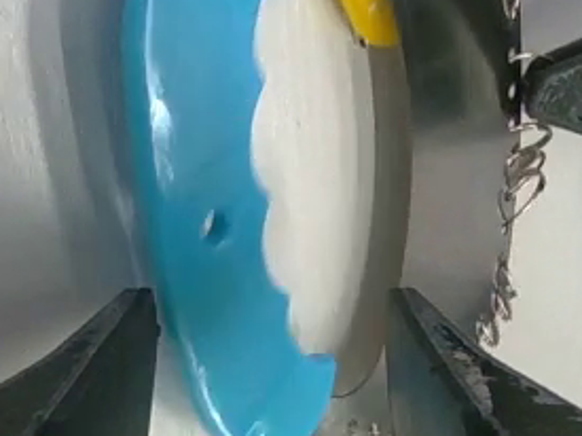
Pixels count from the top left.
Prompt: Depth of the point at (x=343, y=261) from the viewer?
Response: The depth is 198 millimetres.

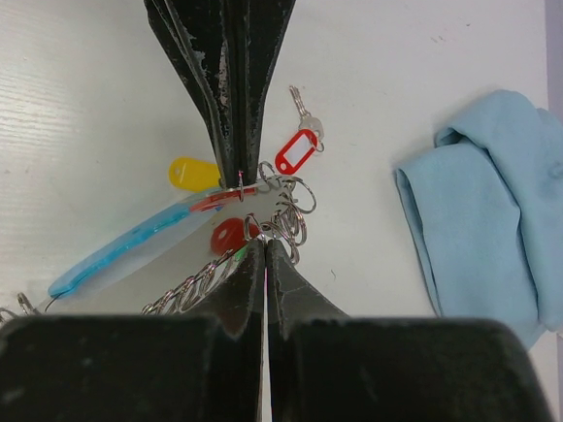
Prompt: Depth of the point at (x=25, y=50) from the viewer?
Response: The depth is 226 millimetres.

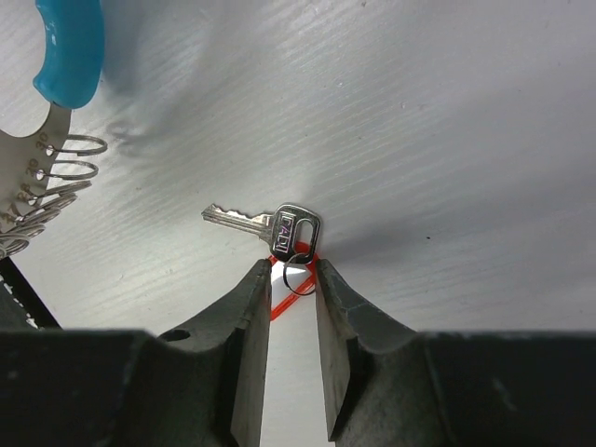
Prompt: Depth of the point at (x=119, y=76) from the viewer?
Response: The depth is 146 millimetres.

